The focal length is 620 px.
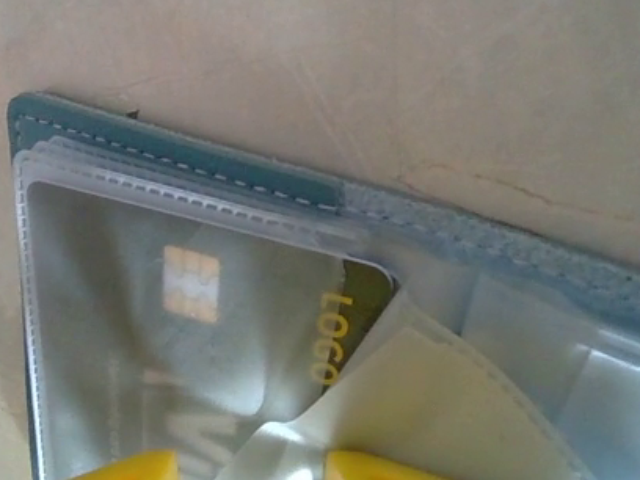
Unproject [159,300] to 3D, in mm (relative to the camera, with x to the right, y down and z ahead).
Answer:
(-24, 9, 88)

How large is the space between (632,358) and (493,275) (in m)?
0.016

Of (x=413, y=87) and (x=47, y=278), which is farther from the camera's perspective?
(x=47, y=278)

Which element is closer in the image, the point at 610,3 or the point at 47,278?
the point at 610,3

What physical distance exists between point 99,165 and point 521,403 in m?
0.064

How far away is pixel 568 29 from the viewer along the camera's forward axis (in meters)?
0.064

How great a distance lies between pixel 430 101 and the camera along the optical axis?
72mm

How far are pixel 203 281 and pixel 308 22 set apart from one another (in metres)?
0.036

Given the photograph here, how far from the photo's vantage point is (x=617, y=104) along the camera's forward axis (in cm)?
6.5

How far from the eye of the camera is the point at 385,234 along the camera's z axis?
0.247 ft

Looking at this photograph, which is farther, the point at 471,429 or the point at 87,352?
the point at 87,352

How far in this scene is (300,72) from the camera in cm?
7.7

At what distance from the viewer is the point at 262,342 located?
0.084 meters

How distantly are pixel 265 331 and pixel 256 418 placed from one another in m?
0.016

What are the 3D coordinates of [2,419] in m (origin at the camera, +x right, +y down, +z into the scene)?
(-0.077, 0.044, 0.141)

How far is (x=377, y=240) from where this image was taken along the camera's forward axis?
0.246 ft

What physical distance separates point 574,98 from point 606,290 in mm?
21

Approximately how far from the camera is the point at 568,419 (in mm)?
72

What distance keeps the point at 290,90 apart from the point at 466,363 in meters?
0.040

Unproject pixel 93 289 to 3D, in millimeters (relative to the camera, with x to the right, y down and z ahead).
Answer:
(-35, 8, 92)

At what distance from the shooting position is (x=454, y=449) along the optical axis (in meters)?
0.079
